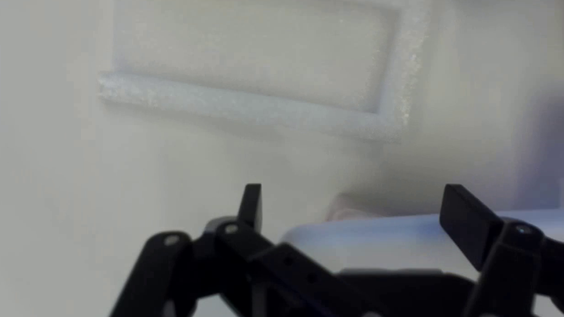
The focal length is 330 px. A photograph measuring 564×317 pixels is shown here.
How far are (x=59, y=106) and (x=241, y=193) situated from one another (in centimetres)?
16.3

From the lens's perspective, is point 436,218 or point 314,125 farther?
point 314,125

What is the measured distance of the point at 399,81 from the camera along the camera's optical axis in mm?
258

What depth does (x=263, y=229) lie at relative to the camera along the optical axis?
0.292m

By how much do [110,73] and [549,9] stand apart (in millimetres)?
344

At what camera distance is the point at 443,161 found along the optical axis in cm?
27.9

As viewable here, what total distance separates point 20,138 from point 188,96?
0.482 ft

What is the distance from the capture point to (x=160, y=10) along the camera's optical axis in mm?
257

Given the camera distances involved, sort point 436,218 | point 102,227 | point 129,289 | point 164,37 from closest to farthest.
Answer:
point 129,289
point 436,218
point 164,37
point 102,227

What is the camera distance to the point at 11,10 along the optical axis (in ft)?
0.855

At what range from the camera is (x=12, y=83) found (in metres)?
0.272

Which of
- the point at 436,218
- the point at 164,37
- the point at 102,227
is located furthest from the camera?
the point at 102,227

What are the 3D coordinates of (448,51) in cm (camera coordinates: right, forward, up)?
(13.1, 26.0, 8.4)

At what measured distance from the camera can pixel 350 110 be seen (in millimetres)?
268

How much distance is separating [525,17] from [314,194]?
0.214 metres

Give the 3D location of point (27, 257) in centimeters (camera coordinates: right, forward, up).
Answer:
(-22.7, 30.3, -8.9)

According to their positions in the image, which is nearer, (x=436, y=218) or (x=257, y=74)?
(x=436, y=218)

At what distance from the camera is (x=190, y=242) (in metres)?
0.109

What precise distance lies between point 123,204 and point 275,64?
0.576ft

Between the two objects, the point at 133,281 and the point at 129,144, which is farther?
the point at 129,144

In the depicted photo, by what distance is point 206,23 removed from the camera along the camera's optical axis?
0.847 ft

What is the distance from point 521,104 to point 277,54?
0.661 ft

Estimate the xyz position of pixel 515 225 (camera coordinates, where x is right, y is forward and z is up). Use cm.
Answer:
(8.3, 11.7, -2.4)
